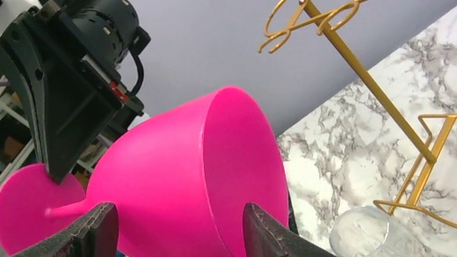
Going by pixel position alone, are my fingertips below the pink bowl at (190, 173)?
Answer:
yes
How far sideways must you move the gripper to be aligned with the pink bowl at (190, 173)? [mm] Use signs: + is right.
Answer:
5
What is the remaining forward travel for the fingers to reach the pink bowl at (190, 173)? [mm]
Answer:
10
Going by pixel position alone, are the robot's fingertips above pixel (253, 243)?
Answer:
yes
